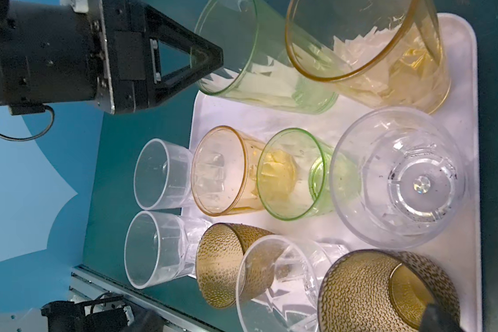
Where along the depth axis is the tray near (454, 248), counting from the camera?
1: 11.0 centimeters
2: 23.6 centimeters
3: 5.1 centimeters
=> 2
teleop check: sideways distance from claw to the tray?
1: right by 13.6 centimeters
2: left by 13.6 centimeters
=> 1
